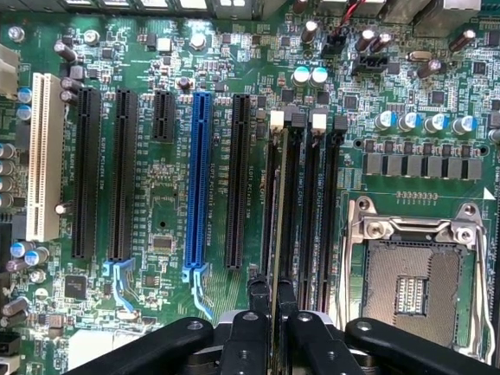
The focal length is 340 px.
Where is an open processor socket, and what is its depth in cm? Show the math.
Location: (416, 281)
Opposite edges: (340, 274), (486, 282)
Size in pixels = sqrt((486 - 340)^2 + (282 - 274)^2) = 146 px
Physical size ≈ 7.7 cm
Depth = focal length * physical size / size in pixels = 340 * 7.7 / 146 = 17.9 cm
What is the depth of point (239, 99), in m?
0.174
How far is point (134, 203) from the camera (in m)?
0.186
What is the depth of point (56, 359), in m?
0.189
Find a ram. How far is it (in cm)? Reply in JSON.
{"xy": [278, 209], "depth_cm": 17.7}
